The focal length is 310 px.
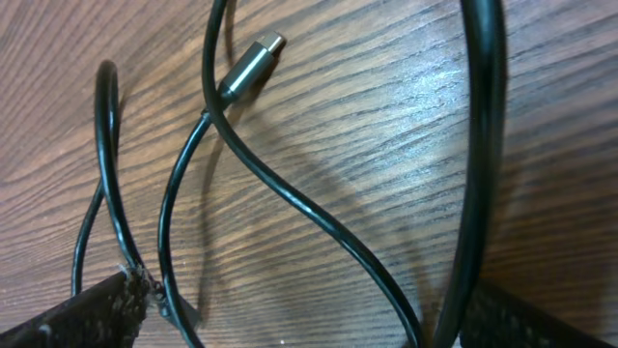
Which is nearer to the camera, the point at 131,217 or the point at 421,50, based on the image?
the point at 421,50

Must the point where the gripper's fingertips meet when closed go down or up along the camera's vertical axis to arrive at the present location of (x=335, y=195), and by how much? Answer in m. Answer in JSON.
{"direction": "up", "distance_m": 0.026}

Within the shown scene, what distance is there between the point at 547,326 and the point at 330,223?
5.9 centimetres

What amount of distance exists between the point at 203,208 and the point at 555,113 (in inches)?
5.49

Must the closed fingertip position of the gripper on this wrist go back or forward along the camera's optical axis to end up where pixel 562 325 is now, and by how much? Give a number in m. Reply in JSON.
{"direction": "back", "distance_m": 0.032}

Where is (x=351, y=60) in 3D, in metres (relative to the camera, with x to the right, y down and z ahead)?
(0.016, -0.040, 0.110)

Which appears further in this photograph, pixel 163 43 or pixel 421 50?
pixel 163 43

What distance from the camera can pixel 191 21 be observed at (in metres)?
0.142

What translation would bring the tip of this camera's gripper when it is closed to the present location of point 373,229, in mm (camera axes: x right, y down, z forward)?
(24, -14, 18)

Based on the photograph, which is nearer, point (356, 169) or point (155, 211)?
point (356, 169)

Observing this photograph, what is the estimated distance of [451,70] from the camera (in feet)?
0.316

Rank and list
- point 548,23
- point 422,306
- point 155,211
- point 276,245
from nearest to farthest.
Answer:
1. point 548,23
2. point 422,306
3. point 276,245
4. point 155,211

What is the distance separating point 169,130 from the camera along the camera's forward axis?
156 mm

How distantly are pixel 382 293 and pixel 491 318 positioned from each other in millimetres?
42

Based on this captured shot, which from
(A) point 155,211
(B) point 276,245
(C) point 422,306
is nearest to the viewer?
(C) point 422,306

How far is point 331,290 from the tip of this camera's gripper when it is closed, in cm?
3.3

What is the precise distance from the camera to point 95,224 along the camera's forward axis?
0.642ft

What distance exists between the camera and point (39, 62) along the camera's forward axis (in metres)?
0.206

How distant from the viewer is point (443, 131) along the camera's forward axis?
0.325 ft

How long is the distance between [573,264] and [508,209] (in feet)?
0.071

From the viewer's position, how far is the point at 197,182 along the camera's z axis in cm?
15.1

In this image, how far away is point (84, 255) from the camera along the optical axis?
204 millimetres

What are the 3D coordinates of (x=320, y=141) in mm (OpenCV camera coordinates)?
(5, -12, 119)

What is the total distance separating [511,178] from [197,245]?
136 millimetres

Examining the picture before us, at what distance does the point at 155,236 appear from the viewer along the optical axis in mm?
169

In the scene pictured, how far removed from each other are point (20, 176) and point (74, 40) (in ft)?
0.406

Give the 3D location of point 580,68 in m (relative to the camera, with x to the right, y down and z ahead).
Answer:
(0.073, -0.028, 0.082)
